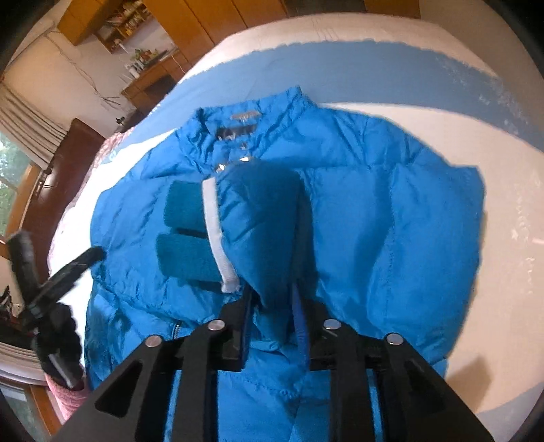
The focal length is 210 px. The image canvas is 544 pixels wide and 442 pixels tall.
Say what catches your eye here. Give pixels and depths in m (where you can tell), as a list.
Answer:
- bright blue puffer jacket [390, 218]: 0.138 m
- dark wooden headboard [64, 177]

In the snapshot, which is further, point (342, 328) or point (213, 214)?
point (213, 214)

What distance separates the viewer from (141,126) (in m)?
0.439

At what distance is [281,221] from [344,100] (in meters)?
0.212

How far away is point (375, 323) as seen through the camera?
0.120 meters

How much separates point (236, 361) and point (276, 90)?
35.2cm

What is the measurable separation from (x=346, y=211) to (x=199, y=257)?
111mm

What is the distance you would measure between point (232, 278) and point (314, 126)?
0.567 feet

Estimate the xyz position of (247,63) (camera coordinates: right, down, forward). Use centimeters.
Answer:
(-6.2, -41.0, 38.1)

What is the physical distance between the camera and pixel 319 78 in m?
0.264

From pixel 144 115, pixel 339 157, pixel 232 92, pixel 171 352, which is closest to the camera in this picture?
pixel 171 352

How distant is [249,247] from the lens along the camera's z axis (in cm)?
11.8

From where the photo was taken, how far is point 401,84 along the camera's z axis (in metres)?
0.210

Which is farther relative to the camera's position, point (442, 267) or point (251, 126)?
point (251, 126)

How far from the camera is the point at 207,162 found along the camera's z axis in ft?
0.770

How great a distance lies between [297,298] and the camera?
0.099 m

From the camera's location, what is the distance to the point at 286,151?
201 millimetres

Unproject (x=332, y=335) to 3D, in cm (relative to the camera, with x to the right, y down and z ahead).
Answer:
(2.3, 3.9, 7.1)
